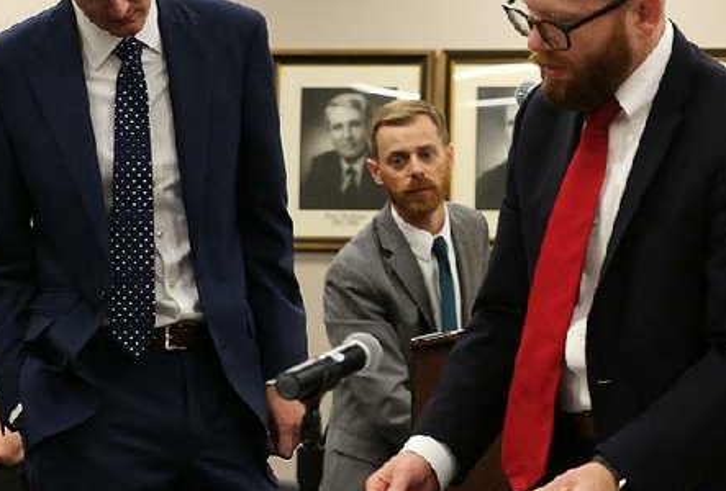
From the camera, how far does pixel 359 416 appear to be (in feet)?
15.6

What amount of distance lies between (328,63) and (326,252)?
71cm

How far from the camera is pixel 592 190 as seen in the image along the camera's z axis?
2539 millimetres

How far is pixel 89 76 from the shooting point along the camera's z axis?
3009 mm

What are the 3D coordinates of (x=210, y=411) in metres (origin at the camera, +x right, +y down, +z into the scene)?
(-0.24, 0.26, 2.90)

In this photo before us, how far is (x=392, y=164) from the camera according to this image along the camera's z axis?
4695 millimetres

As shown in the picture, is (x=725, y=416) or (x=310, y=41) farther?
(x=310, y=41)

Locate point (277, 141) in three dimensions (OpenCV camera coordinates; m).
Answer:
(-0.14, -0.18, 3.10)

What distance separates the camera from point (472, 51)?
6.73 meters

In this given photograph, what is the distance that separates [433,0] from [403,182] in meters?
2.26

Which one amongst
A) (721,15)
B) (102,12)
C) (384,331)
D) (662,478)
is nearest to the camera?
(662,478)

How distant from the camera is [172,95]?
9.72 feet

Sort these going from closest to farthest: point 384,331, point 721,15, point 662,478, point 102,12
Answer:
point 662,478 < point 102,12 < point 384,331 < point 721,15

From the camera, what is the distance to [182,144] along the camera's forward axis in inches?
116

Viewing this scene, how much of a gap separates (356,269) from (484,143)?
2.15 m

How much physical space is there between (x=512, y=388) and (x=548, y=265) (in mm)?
180

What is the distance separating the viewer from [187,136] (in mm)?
2945

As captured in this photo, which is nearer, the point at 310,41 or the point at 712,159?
the point at 712,159

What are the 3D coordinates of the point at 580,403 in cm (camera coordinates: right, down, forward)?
(30, 22, 253)

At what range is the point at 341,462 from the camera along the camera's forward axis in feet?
15.6

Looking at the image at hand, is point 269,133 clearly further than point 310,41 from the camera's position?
No

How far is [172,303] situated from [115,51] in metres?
0.43

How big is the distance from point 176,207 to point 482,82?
3872mm
